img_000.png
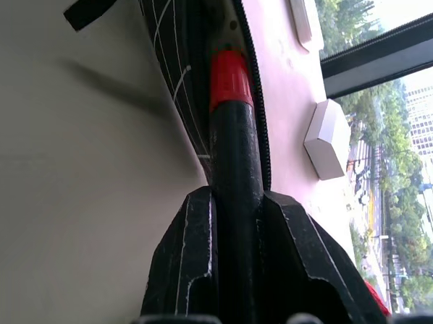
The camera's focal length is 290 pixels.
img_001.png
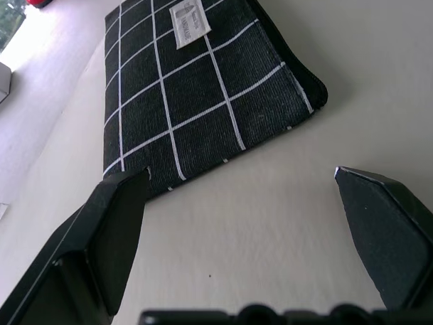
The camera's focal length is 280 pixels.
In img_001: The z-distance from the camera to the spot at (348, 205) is 9.1 cm.
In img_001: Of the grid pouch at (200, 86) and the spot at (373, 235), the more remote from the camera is the grid pouch at (200, 86).
